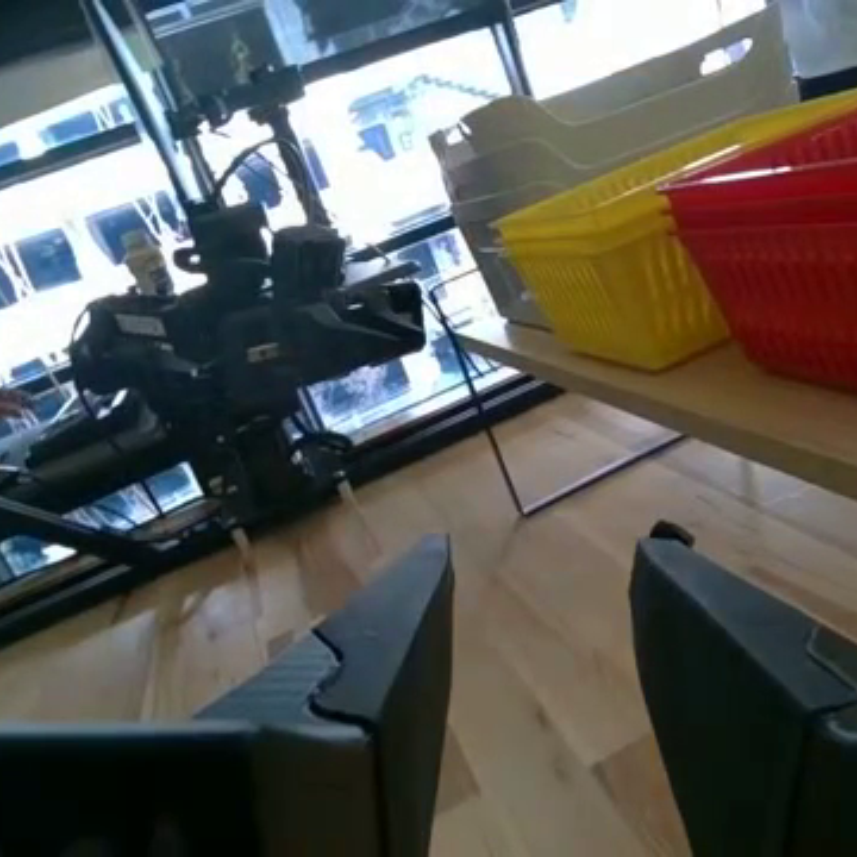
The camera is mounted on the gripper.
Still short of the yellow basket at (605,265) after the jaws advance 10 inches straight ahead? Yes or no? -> no
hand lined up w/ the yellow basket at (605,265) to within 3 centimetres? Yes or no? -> no
